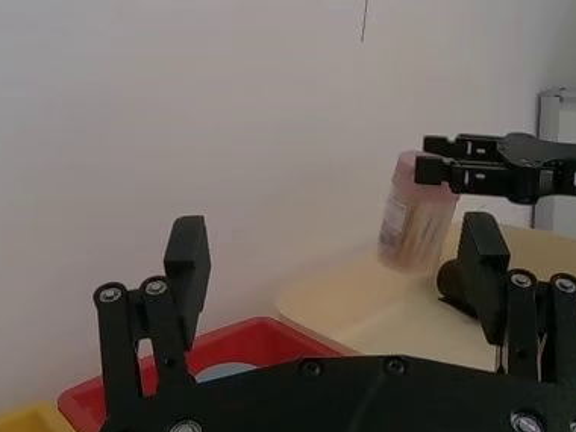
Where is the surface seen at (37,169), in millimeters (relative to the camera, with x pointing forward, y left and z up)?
(446, 182, 35)

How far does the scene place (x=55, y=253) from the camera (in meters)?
0.467

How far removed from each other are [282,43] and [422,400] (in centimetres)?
50.4

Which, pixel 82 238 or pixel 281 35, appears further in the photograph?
pixel 281 35

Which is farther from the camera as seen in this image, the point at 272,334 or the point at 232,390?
the point at 272,334

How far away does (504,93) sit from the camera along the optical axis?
84.8 centimetres

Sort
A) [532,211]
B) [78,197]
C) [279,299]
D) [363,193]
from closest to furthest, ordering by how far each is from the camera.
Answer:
[78,197] → [279,299] → [363,193] → [532,211]

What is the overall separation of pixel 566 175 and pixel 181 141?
30.9cm

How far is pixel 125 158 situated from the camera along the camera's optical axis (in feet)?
1.601

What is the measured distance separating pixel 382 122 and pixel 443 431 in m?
0.608

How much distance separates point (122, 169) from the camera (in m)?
0.488

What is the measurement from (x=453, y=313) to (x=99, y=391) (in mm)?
390

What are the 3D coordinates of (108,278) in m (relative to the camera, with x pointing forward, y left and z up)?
(0.499, 0.145, -0.050)

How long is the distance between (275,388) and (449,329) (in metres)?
0.547

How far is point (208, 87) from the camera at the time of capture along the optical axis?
52.5 centimetres

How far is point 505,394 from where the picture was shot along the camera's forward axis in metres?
0.108

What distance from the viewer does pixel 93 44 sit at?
45.3cm

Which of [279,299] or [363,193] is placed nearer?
[279,299]

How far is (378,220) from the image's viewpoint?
0.712 metres

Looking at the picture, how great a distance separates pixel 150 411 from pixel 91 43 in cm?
39.8

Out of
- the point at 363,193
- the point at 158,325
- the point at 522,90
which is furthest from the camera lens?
the point at 522,90

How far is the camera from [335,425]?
105 millimetres

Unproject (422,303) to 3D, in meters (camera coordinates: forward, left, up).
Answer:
(0.682, -0.154, -0.100)
